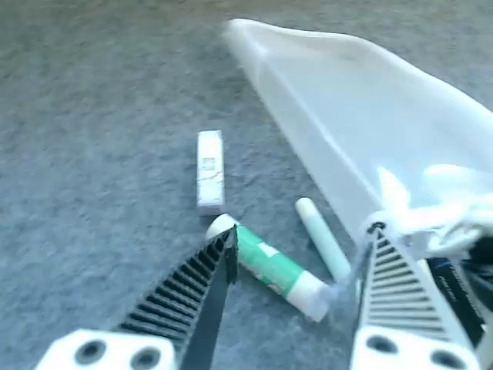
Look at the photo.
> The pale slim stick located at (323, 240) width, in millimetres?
13 mm
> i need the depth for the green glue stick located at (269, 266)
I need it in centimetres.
20.5 cm
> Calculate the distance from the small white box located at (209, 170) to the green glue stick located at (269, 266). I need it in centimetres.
7.9 cm
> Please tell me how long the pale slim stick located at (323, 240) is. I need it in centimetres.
5.8 cm
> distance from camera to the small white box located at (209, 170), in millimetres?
243 mm
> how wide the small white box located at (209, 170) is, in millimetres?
19 mm
